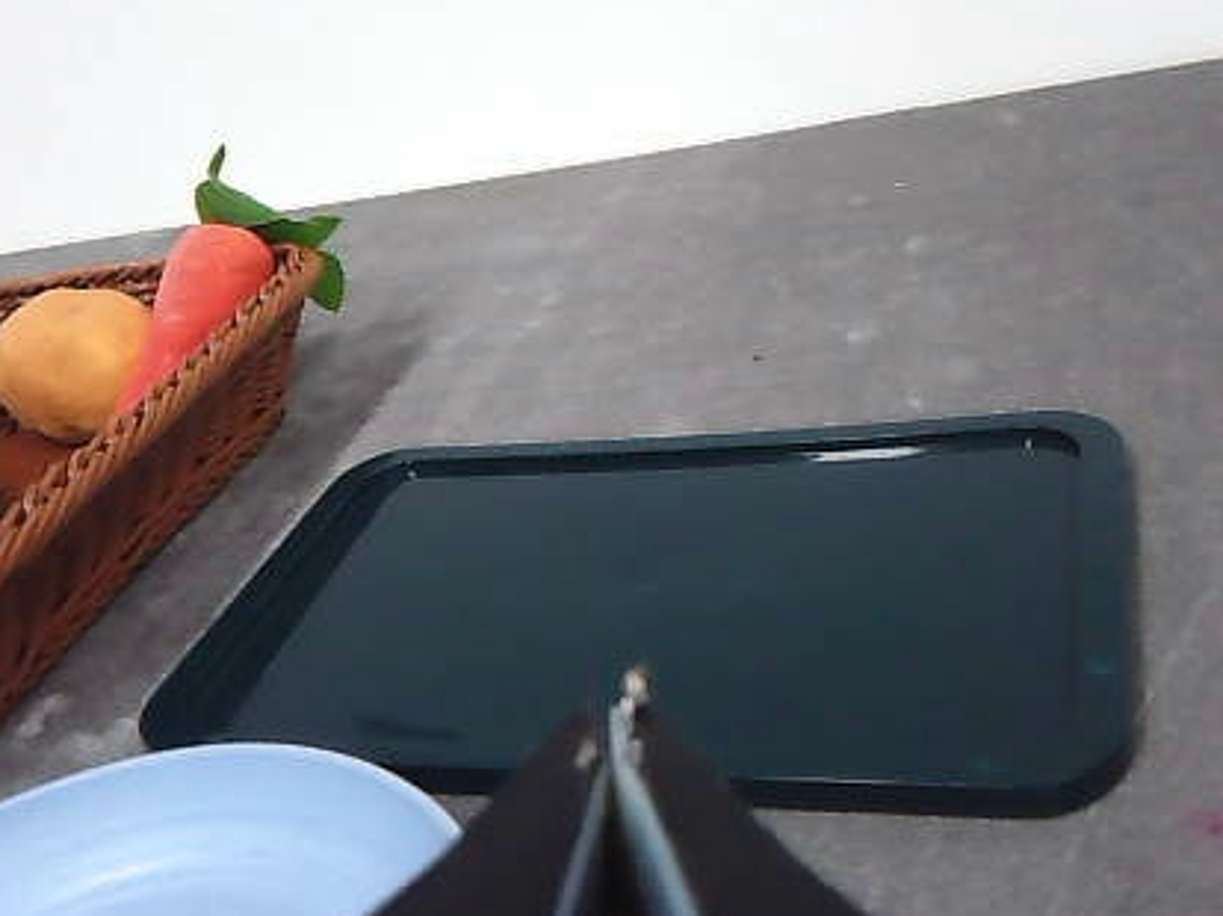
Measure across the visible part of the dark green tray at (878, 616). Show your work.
True size ≈ 26.9 cm
Edge pixels: (223, 614), (1129, 614)
Size in the image = 1129 - 223 = 906 px
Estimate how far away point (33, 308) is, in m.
0.527
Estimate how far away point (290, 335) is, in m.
0.535
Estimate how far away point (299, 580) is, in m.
0.437
